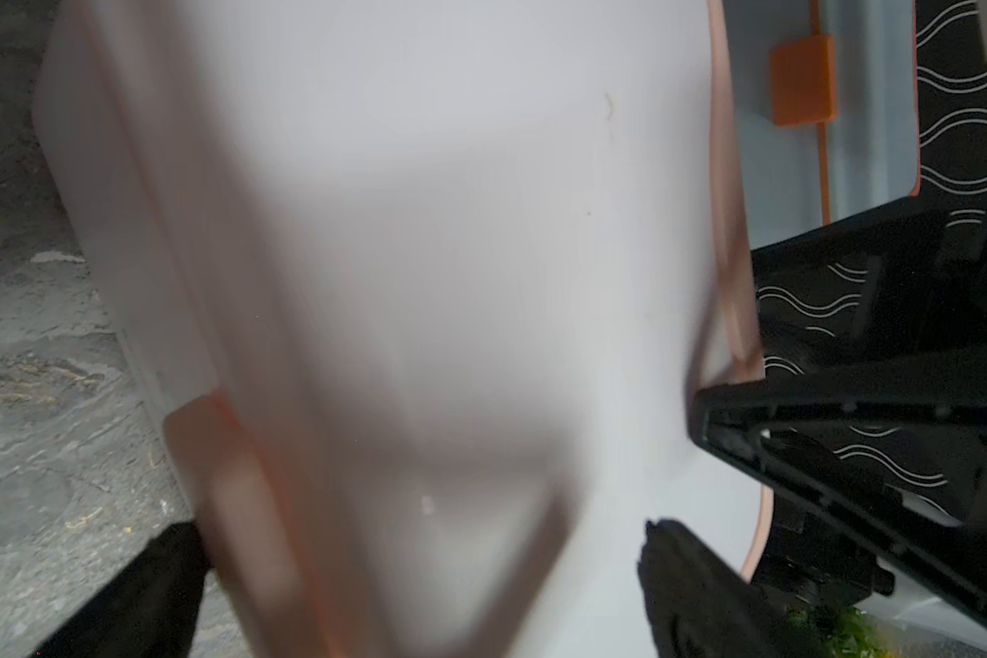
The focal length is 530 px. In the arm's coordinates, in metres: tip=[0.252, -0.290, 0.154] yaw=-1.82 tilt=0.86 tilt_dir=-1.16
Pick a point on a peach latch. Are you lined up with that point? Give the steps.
Peach latch: at (250, 546)
Where the gripper would land if lowered vertically: (179, 410)
Error right in the image ≈ -0.027 m (as if seen from straight overhead; perspective puts the point's pixel right of the landing spot)
Error up in the image ≈ 0.006 m (as if seen from straight overhead; perspective puts the point's pixel below the landing spot)
Image right, in the arm's axes = (cos(yaw), sin(yaw)) = (cos(-1.82), sin(-1.82)) = (-0.247, -0.969)
Image up, in the arm's axes = (-sin(yaw), cos(yaw)) = (0.969, -0.247)
Move = error right × image right + error up × image up = -0.027 × (-0.247, -0.969) + 0.006 × (0.969, -0.247) = (0.012, 0.025) m
Goal = tip + move = (0.252, -0.290) + (0.012, 0.025) = (0.264, -0.265) m
Length of the move = √(0.012² + 0.025²) = 0.028 m
Lined up (within 0.02 m)? 0.028 ≥ 0.02, so no
